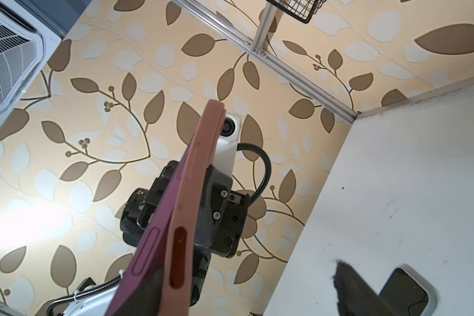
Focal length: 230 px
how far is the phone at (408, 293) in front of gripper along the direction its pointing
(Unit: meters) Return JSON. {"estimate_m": 0.155}
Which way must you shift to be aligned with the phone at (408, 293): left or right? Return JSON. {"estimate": "right"}
